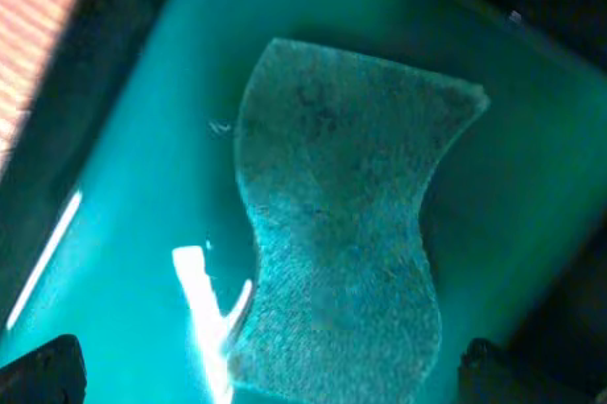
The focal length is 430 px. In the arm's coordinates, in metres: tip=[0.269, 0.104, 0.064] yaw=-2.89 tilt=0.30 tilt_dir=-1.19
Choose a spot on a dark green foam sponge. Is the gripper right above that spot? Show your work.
Dark green foam sponge: at (314, 318)
Going straight down, the gripper lands at: (276, 282)
Error right in the image ~ 0.013 m
Error up in the image ~ -0.013 m
Image right, in the arm's axes = (cos(yaw), sin(yaw)) = (cos(-2.89), sin(-2.89)) = (-0.969, -0.249)
Image up, in the arm's axes = (-sin(yaw), cos(yaw)) = (0.249, -0.969)
Move = error right * image right + error up * image up = 0.013 * (-0.969, -0.249) + (-0.013) * (0.249, -0.969) = (-0.016, 0.009) m
Target = tip + move = (0.269, 0.104) + (-0.016, 0.009) = (0.253, 0.113) m
Length of the move = sqrt((-0.016)**2 + 0.009**2) = 0.018 m
Lined up (within 0.02 m)? 0.018 < 0.02, so yes
